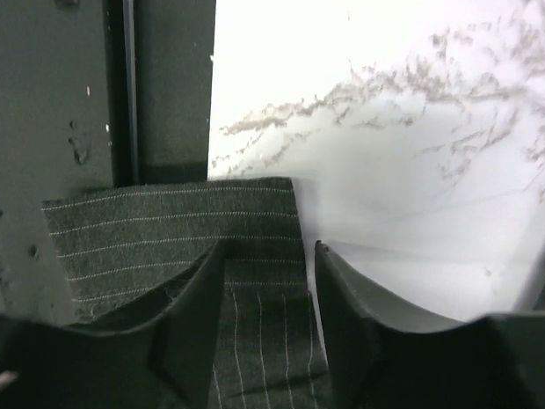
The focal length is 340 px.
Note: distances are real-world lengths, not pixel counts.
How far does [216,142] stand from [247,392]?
0.12 metres

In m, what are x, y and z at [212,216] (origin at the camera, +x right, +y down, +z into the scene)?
(-0.025, 0.005, 0.143)

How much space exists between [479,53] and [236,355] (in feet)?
0.52

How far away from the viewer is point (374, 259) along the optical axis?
15.0 cm

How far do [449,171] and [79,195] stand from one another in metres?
0.15

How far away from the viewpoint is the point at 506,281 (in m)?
0.15

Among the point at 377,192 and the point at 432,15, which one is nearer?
the point at 432,15

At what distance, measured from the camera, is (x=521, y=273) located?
0.14m

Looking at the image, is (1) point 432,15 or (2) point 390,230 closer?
(1) point 432,15

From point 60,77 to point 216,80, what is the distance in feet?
0.20

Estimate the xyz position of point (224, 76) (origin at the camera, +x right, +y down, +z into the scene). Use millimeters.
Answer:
(-18, -48, 127)

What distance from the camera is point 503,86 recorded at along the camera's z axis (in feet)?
0.39

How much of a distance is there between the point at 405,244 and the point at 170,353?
0.11m

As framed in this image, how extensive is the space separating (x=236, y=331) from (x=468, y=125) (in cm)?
13.0

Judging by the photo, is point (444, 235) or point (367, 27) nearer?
point (367, 27)

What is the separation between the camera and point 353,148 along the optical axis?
0.13 meters

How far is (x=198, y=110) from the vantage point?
0.13 m

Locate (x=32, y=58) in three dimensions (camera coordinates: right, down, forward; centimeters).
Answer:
(-9.1, -5.5, 12.9)

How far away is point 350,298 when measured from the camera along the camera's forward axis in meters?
0.09

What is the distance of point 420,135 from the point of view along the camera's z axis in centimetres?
12.9

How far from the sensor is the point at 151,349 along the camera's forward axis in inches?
2.42
